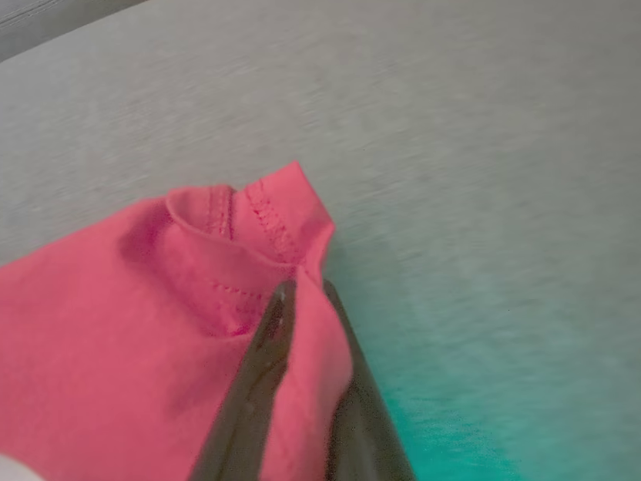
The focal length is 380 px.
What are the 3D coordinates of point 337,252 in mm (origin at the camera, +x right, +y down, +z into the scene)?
(5, 4, 123)

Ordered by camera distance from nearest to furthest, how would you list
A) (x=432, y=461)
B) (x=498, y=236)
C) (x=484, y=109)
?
(x=432, y=461), (x=498, y=236), (x=484, y=109)

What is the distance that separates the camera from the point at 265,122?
157 millimetres

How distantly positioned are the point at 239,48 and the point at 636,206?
173 mm

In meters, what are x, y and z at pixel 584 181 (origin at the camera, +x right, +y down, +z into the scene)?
(0.087, -0.019, 0.130)

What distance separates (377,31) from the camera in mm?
182

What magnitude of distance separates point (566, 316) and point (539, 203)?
3.8cm

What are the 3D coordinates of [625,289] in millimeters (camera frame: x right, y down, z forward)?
(88, 14, 111)

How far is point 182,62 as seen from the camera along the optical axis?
0.186m

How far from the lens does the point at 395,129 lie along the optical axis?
0.148 m

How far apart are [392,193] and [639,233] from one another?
0.249 ft

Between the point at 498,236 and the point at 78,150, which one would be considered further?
the point at 78,150

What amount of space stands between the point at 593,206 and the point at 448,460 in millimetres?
92

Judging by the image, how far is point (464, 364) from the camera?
0.342 feet

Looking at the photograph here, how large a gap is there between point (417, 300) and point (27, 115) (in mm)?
204

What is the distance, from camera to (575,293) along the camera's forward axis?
112 millimetres

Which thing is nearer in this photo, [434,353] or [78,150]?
[434,353]

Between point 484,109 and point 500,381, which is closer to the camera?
point 500,381

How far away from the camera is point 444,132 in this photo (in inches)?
5.72

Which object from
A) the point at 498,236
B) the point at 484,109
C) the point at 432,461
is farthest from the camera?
the point at 484,109

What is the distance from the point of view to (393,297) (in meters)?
0.115

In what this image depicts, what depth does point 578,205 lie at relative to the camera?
126 millimetres

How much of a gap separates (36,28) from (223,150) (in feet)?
1.139
